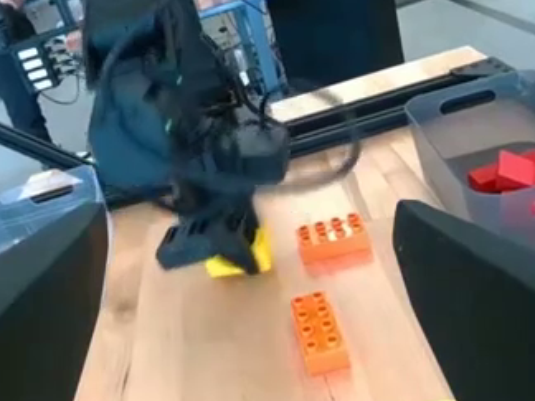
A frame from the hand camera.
Input: i want the small orange studded plastic brick near (322, 347) where the yellow block near (261, 245) is. how far left/right, up/down and forward/back in camera terms?
Output: 3.4 cm left, 5.2 cm up, 12.1 cm forward.
Input: Does the small orange studded plastic brick near (322, 347) exceed the width that fits between gripper fingers opened to 2 cm? Yes or no?
Output: Yes.
